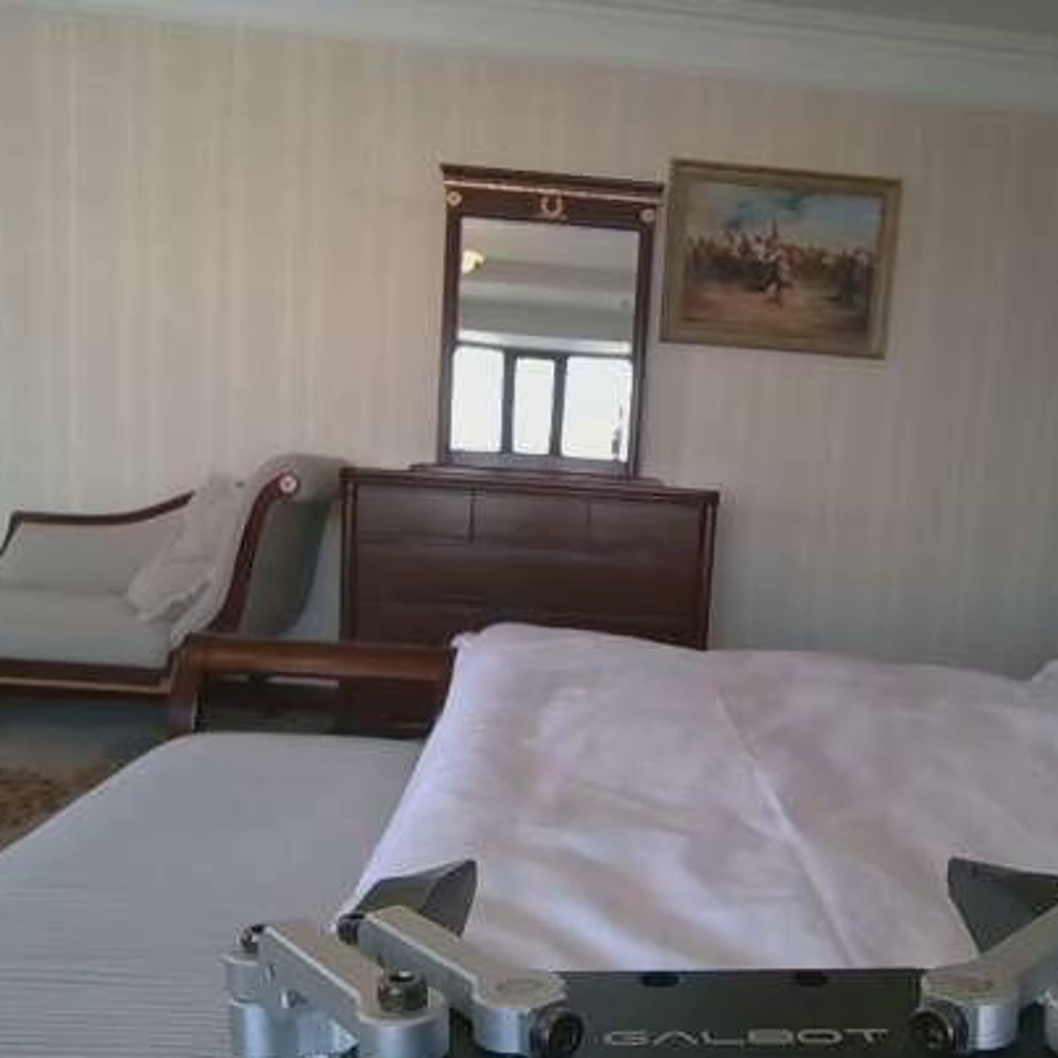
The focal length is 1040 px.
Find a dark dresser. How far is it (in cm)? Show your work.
Location: (452, 552)
Edge pixels: (346, 554), (711, 560)
Apparent size = √((711 - 346)² + (560 - 554)²) = 365 px
True size ≈ 111.9 cm
Distance from the camera = focal length × true size / apparent size = 1040 × 111.9 / 365 = 318.8 cm
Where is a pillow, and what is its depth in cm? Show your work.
Location: (171, 578)
Edge pixels: (144, 618), (237, 488)
Apparent size = √((237 - 144)² + (618 - 488)²) = 160 px
True size ≈ 50.2 cm
Distance from the camera = focal length × true size / apparent size = 1040 × 50.2 / 160 = 326.3 cm
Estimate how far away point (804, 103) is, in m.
3.52
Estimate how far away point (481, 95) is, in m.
3.43
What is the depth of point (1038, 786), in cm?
102.1
